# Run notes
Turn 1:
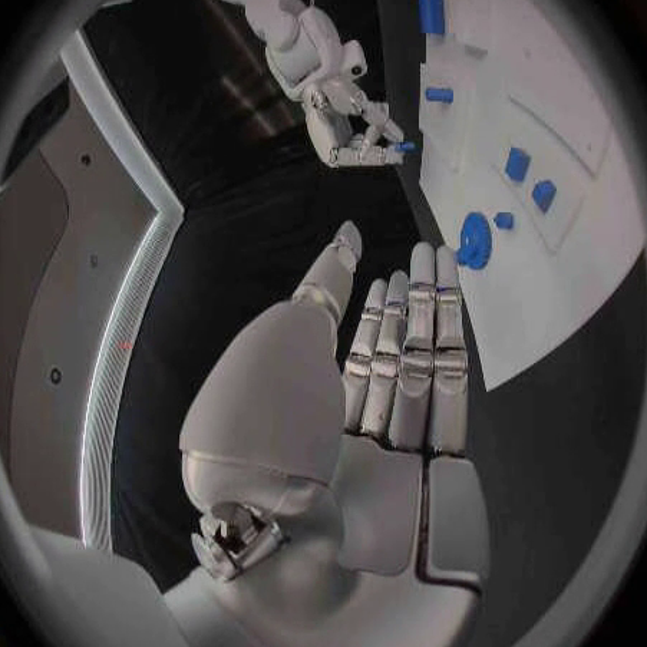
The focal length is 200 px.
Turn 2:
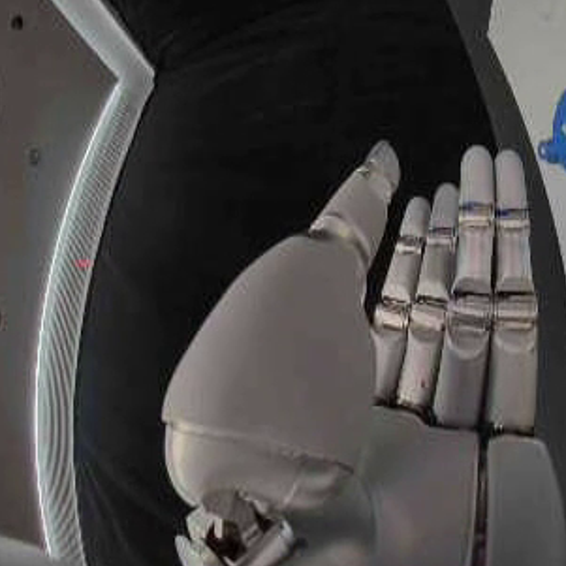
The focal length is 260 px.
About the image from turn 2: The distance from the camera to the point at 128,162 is 141 centimeters.
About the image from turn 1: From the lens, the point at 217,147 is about 114 centimeters away.
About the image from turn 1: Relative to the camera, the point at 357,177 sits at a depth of 100 centimeters.
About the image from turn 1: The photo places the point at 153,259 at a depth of 123 centimeters.
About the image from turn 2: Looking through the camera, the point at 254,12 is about 111 centimeters away.
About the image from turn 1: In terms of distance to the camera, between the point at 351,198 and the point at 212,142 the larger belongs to the point at 212,142.
